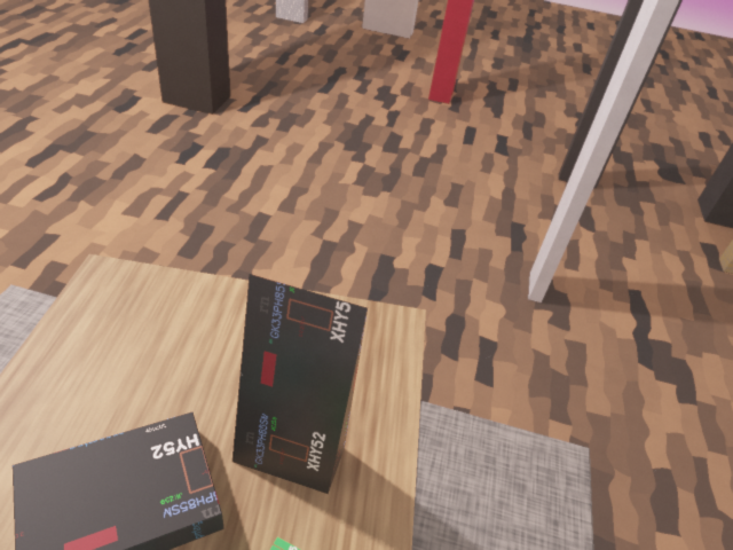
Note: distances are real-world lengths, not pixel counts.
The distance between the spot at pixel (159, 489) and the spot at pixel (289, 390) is 117 mm.
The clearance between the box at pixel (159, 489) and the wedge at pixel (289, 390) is 19 mm.
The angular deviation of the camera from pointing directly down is 48 degrees.
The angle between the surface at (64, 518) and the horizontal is 0 degrees.
